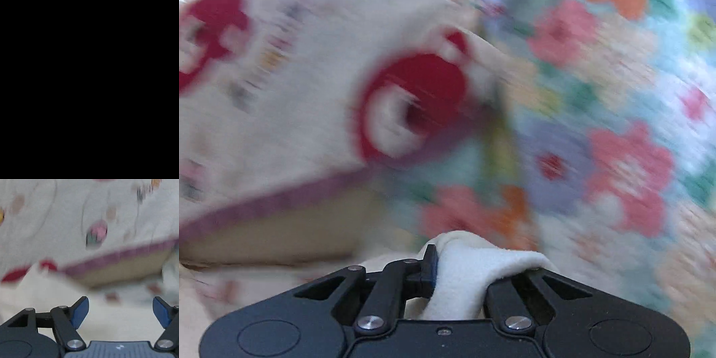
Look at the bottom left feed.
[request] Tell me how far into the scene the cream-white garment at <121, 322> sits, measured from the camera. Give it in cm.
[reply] Roughly 38.5 cm from the viewpoint.
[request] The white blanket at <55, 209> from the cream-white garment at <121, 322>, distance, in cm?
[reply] roughly 34.3 cm
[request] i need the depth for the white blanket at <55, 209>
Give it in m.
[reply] Somewhere near 0.371 m.
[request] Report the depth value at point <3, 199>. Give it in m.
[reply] The depth is 0.305 m.
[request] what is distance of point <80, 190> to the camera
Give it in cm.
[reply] Around 37.1 cm.
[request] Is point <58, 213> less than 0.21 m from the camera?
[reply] no
